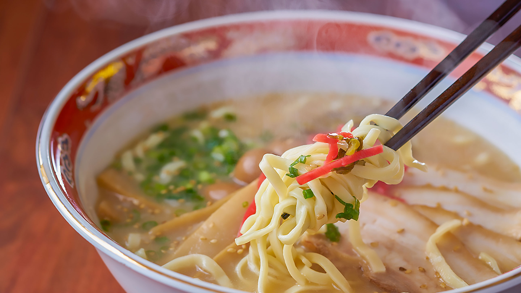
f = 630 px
> Let me know the depth of the pork belly slice at column 408, row 247. I need it in cm. Digits only.
25.3
